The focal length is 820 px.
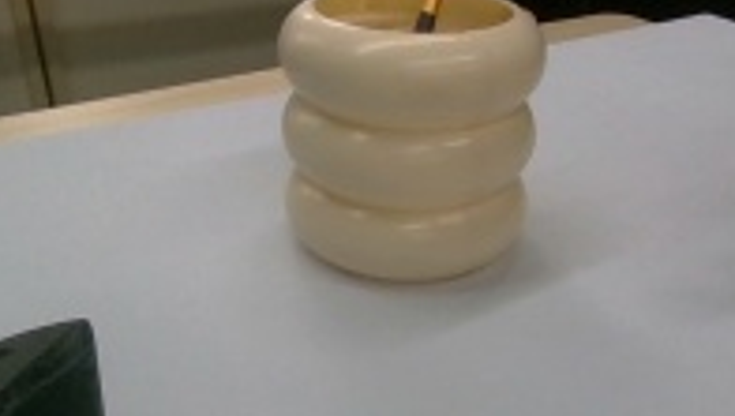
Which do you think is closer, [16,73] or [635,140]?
[635,140]

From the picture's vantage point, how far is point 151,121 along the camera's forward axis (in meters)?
0.47

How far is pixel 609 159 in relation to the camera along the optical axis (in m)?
0.44

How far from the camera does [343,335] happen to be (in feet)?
0.97

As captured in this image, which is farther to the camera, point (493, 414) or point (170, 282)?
point (170, 282)

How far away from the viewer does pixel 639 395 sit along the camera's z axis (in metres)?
0.27

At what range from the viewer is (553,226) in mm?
372

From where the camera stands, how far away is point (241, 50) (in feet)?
5.81

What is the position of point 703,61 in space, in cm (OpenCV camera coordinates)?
(24.5, -10.6, 59.5)

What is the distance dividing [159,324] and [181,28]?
4.781 feet

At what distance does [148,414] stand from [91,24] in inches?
56.54

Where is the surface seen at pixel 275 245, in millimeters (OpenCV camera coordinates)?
(-39, 17, 353)

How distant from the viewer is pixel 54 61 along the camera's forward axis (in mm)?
1552

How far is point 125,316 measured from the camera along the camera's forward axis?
0.31 metres

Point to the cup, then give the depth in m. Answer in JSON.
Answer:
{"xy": [414, 129], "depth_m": 0.295}

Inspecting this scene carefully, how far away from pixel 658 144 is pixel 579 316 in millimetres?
188

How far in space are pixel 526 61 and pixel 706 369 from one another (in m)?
0.13

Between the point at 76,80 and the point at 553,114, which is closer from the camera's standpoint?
the point at 553,114
